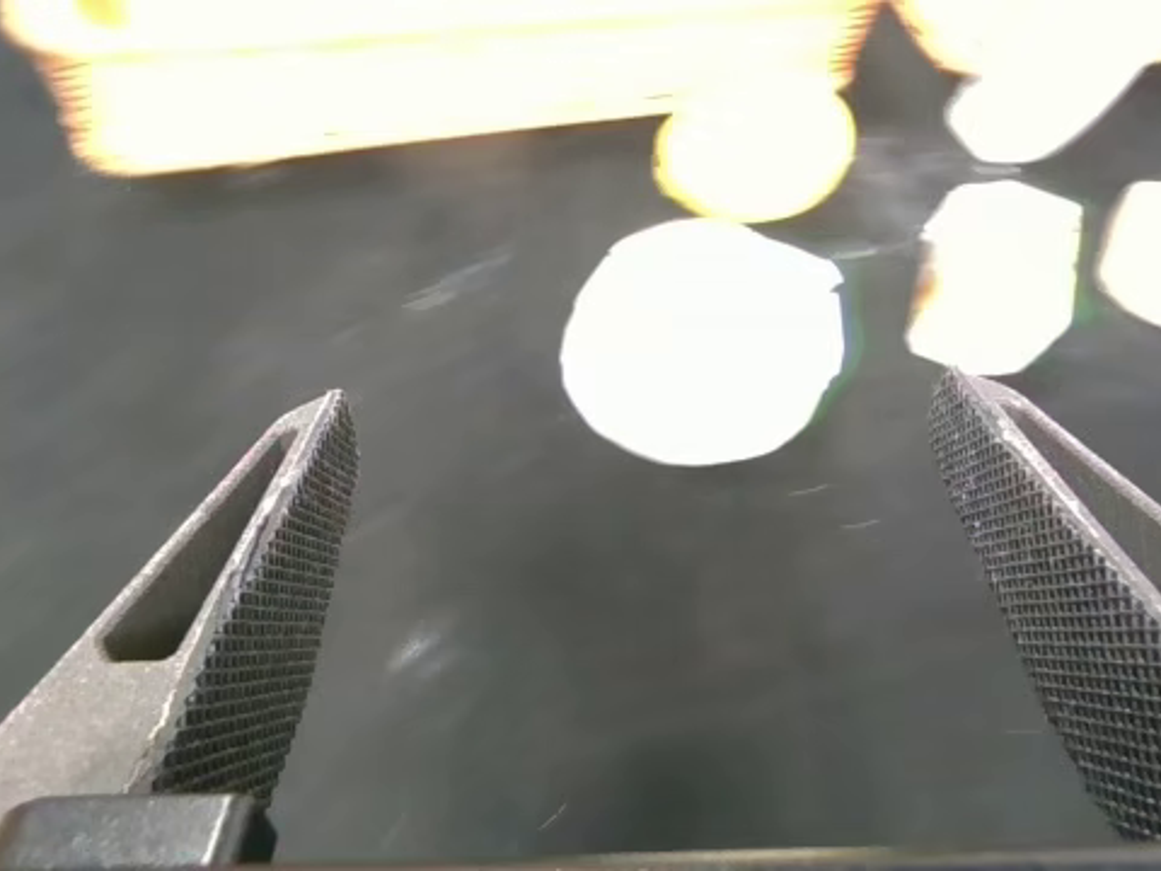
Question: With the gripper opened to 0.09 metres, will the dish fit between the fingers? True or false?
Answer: False.

